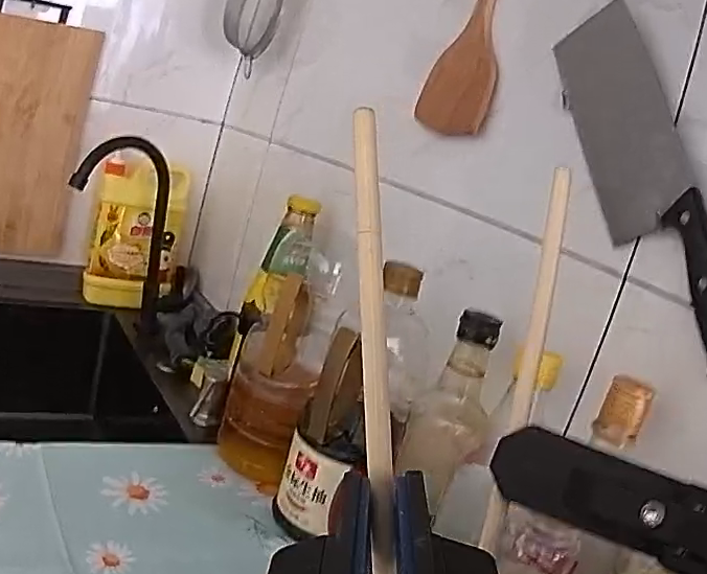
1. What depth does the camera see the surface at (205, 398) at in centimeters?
approximately 73.1 centimetres
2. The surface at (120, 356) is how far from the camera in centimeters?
approximately 92.9 centimetres
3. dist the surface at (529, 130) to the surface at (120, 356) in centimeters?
approximately 68.4 centimetres
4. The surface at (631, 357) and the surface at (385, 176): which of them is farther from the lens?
the surface at (385, 176)
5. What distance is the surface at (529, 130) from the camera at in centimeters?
approximately 52.5 centimetres
